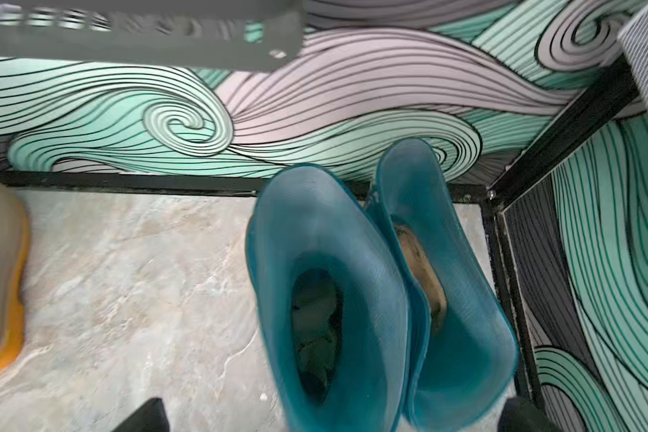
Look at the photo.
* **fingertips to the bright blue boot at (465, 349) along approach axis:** 3.0 in
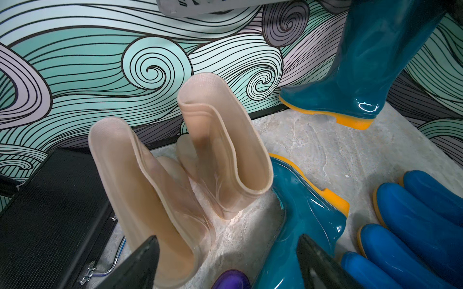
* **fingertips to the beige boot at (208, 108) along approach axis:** 4.7 in
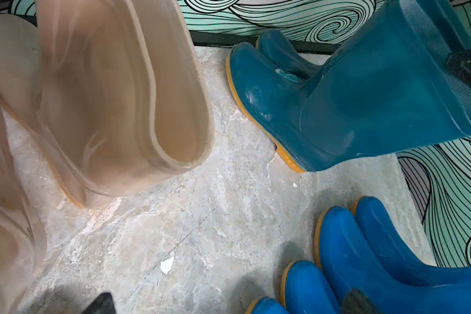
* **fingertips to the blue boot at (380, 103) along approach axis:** 10.7 in
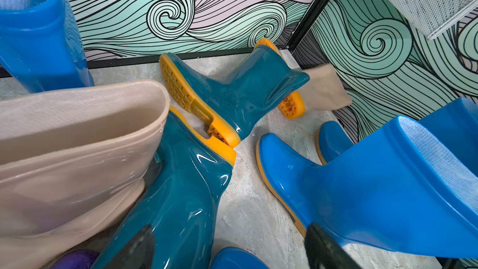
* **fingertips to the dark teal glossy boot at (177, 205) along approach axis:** 5.5 in
